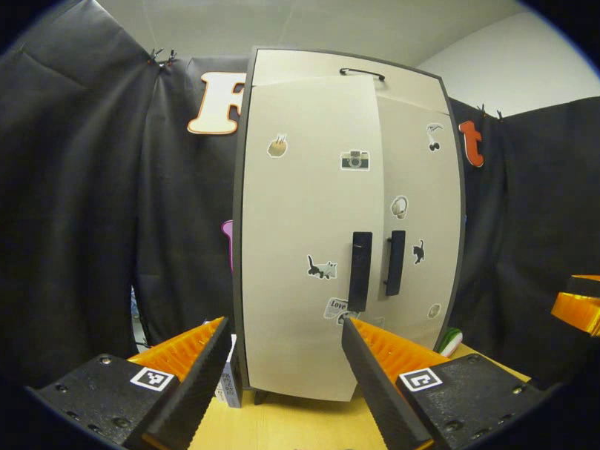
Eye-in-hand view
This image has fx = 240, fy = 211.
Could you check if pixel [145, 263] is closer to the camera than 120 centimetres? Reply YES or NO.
YES.
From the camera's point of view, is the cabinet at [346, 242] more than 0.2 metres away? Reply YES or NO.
YES.
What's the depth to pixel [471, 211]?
87.5 centimetres.
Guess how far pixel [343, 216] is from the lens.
36.1 centimetres.
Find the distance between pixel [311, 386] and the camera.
39.8 centimetres.
